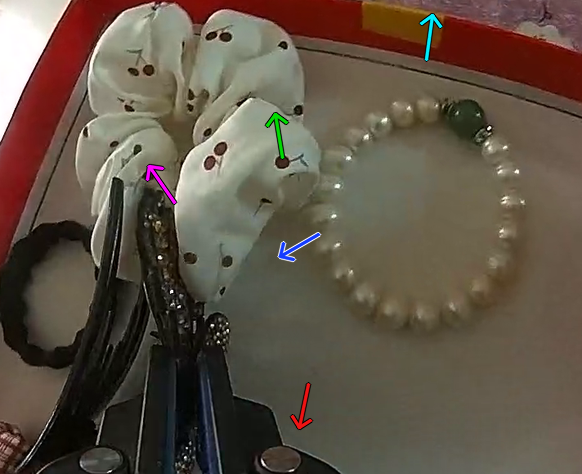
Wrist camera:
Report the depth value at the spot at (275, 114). 12.7 cm
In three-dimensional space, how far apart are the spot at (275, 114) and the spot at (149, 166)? 4.2 cm
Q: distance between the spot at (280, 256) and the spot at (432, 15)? 8.5 cm
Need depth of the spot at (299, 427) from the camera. 14.2 cm
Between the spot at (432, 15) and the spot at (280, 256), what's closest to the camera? the spot at (432, 15)
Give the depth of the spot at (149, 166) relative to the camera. 14.2 cm
